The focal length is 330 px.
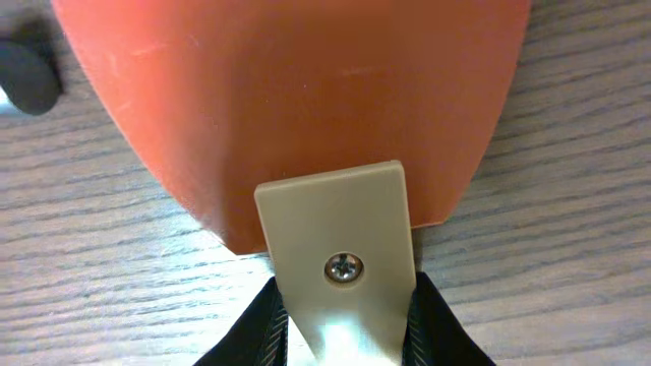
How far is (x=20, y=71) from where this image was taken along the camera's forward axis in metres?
0.074

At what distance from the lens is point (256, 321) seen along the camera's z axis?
7.2 cm

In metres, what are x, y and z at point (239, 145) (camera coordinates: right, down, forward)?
(-0.018, -0.008, 0.072)

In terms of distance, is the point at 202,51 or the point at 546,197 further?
the point at 546,197

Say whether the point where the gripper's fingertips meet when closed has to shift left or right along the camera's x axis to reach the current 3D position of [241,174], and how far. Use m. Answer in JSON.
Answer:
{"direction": "left", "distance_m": 0.018}

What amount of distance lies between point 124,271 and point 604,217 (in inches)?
5.60

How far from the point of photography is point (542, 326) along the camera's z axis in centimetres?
10.4

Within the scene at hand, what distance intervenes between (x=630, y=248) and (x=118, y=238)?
0.491 feet

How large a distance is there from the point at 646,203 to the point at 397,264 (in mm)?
74

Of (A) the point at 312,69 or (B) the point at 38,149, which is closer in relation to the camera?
(A) the point at 312,69

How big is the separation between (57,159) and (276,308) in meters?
0.073

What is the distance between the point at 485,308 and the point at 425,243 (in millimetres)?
31

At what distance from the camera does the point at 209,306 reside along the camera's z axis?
4.16 inches

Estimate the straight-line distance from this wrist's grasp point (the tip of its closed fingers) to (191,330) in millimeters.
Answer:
48

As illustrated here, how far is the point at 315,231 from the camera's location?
74 millimetres

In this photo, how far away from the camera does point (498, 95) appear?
6.8 centimetres

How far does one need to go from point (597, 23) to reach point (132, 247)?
0.445 feet

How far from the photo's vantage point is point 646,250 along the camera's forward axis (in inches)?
3.70

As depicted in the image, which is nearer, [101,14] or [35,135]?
[101,14]

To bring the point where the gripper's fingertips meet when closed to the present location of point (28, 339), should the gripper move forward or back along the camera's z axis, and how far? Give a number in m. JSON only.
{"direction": "forward", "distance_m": 0.018}

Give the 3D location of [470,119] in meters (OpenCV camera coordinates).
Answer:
(0.032, -0.013, 0.070)

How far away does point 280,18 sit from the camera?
0.063 m

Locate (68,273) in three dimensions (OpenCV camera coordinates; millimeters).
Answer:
(-80, 29, 103)

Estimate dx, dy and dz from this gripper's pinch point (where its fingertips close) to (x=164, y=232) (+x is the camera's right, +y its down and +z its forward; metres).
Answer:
(-0.047, -0.020, 0.002)

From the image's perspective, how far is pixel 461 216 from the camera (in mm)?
92
